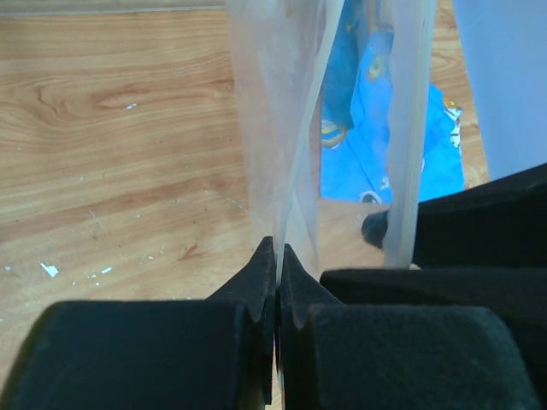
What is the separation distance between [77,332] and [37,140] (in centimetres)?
31.2

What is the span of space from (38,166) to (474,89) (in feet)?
2.038

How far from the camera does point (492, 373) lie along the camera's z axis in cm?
3.0

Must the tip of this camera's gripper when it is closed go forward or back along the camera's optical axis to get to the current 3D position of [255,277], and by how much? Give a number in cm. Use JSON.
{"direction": "back", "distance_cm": 4.9}

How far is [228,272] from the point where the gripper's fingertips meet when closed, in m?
0.207

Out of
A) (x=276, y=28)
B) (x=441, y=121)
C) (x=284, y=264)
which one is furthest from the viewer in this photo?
(x=441, y=121)

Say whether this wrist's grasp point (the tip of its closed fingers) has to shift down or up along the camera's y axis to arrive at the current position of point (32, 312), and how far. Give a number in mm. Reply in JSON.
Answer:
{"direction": "down", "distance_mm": 66}

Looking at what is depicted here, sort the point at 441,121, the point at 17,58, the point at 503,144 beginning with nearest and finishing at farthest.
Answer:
the point at 17,58 < the point at 441,121 < the point at 503,144

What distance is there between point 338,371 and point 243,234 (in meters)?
0.327

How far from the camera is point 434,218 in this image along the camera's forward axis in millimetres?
118

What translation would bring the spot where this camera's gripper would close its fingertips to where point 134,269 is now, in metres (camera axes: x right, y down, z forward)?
(-0.131, 0.038, 0.155)

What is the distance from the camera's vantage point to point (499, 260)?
0.112m

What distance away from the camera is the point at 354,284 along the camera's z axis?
105 mm

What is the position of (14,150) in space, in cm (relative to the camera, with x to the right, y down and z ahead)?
(-21.5, -4.7, 26.8)

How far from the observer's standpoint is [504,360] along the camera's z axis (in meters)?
0.031

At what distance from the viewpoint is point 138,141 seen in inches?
12.26

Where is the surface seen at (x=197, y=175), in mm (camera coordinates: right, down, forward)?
(-82, -33, 335)

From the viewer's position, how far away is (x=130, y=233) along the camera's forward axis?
0.998ft

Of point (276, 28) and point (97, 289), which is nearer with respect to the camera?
point (97, 289)

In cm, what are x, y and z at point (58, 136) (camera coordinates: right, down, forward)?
(-18.8, -6.1, 28.2)

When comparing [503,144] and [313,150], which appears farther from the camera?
[503,144]

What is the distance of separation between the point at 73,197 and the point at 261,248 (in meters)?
0.229

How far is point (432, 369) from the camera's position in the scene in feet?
0.099

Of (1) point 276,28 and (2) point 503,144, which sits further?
(2) point 503,144

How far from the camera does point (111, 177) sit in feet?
0.982

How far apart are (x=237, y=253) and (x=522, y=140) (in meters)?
0.522

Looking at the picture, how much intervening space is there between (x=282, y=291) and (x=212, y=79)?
30.9 centimetres
